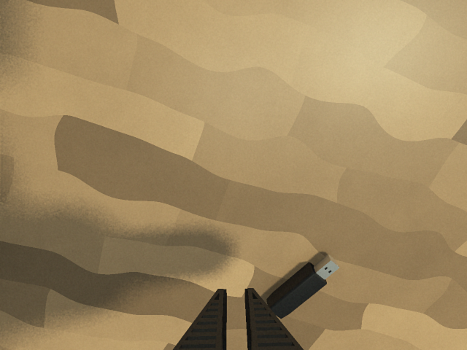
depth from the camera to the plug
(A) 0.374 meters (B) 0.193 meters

B

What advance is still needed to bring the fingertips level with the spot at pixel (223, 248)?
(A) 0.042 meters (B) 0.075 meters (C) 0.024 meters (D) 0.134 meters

A

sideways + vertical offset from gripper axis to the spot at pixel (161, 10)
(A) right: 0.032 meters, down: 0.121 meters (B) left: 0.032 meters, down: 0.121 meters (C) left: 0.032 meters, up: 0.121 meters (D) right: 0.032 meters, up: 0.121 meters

C

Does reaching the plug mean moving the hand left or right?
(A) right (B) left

A

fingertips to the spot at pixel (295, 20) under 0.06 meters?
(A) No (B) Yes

A

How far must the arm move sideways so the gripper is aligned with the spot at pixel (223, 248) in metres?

left: 0.006 meters

